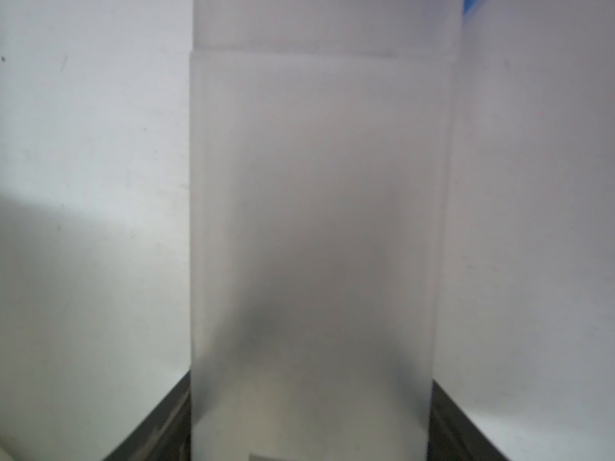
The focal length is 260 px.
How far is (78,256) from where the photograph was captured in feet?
0.312

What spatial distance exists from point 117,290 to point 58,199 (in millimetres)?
38

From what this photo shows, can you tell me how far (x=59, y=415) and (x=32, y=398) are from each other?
1.3cm

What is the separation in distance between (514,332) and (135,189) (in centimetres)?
14.5

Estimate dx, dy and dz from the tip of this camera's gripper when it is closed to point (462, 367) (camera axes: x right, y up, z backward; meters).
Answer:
(0.060, 0.003, -0.002)

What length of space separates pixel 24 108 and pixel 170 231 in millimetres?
68

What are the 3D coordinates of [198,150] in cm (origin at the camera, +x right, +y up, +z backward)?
(-3.9, 2.7, -9.1)

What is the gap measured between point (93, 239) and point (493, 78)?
151mm

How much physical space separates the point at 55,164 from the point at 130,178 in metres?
0.029

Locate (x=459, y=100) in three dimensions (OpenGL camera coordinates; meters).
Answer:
(0.051, 0.041, -0.088)

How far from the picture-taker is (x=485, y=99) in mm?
89

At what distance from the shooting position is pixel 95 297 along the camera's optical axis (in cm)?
9.7

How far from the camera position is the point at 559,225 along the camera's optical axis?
0.091m

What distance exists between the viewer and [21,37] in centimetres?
8.9

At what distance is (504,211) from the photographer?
0.091 metres

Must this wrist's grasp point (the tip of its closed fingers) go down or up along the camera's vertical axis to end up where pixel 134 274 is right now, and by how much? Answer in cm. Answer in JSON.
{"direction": "up", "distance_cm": 3.5}

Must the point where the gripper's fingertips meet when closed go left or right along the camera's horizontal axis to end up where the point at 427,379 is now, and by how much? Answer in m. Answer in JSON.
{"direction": "right", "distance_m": 0.043}

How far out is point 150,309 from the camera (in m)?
0.097

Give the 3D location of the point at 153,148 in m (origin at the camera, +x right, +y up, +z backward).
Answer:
(-0.056, 0.028, -0.091)

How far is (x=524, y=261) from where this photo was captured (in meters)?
0.092

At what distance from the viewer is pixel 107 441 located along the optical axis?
0.102 meters

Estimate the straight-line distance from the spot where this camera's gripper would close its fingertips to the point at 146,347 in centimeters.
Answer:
6.0
